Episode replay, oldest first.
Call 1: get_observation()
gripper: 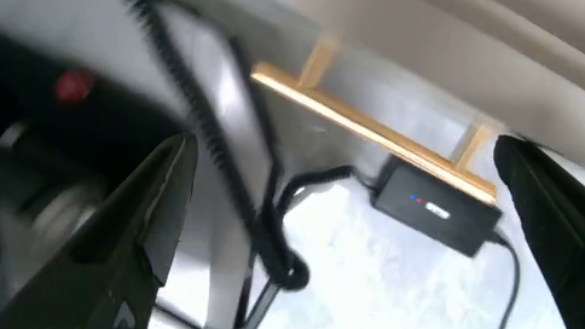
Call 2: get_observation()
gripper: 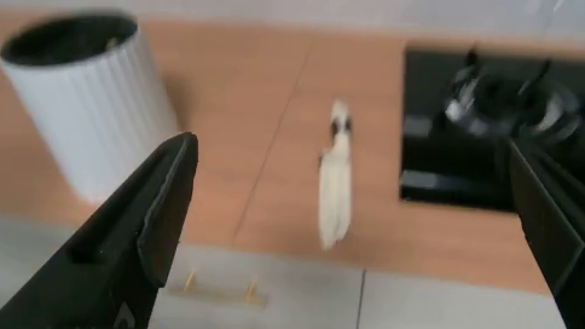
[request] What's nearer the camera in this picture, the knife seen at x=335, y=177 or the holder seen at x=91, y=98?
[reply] The holder.
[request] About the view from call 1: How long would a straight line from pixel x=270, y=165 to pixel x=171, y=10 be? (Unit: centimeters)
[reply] 19.4 centimetres.
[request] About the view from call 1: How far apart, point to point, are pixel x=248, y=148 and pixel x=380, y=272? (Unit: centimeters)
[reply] 46.4 centimetres.
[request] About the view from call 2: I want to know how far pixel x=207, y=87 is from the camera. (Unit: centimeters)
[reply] 71.5 centimetres.
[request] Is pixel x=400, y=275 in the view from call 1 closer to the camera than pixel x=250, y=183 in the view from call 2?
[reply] Nope.
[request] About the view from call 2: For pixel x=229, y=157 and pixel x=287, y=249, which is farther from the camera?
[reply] Pixel x=229, y=157.
